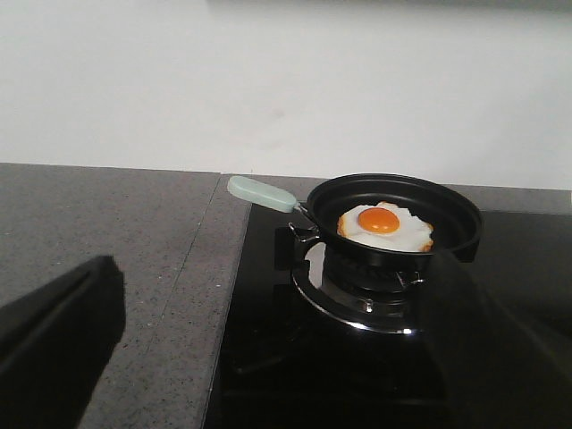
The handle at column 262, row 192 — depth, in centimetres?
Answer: 39.1
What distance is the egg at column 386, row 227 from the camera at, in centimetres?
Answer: 41.4
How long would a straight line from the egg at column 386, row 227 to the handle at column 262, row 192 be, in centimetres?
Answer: 12.3
